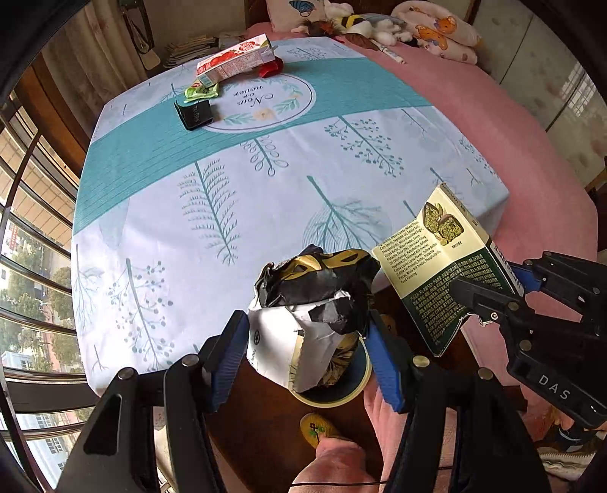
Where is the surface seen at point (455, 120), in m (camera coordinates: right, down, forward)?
(0.500, -0.446, 0.546)

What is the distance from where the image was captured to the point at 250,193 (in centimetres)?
23.7

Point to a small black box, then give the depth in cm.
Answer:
[194,112], 27.6 cm

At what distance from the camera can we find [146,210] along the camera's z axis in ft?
0.746

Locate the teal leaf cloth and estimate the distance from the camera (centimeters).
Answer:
(213, 197), 23.4 centimeters

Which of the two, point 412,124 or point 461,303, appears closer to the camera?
point 461,303

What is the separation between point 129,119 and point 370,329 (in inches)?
20.24

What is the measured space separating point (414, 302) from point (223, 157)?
255 millimetres

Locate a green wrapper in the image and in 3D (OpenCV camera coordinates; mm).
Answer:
(201, 91), at (-175, -287, 303)

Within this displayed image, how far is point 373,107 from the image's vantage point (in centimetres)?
30.8

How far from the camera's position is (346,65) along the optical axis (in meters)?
0.369

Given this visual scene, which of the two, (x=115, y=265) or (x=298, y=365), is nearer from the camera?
(x=298, y=365)

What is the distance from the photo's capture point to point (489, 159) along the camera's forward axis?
0.494 m

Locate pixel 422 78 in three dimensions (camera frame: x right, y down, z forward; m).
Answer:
(0.485, -0.722, 0.646)

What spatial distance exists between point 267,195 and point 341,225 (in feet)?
0.268

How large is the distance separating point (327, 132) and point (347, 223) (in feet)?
0.456

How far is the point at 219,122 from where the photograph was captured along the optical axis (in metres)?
0.281

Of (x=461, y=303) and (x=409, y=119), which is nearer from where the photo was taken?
(x=461, y=303)

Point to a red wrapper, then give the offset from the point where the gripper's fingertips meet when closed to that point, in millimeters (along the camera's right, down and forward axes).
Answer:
(271,68), offset (-54, -371, 185)

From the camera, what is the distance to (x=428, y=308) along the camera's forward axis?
0.131m

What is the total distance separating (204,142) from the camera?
0.266m
